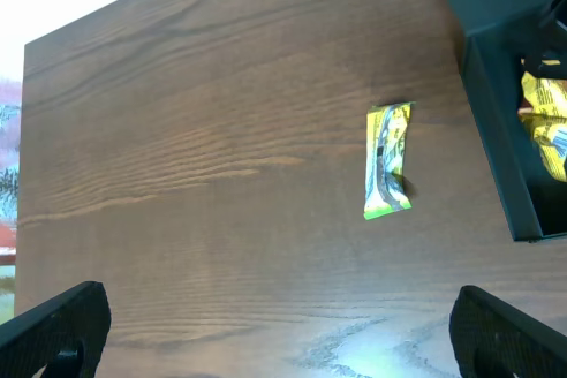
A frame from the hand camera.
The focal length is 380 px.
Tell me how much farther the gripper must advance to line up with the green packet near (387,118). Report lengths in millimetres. 297
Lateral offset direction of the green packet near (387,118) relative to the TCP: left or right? right
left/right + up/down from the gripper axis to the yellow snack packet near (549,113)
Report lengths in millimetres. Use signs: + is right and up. (250, -30)
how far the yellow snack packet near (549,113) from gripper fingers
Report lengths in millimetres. 361
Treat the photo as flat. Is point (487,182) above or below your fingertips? above
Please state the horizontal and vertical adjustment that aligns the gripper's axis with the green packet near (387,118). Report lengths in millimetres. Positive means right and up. (113, -48)
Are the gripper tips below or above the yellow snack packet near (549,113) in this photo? below
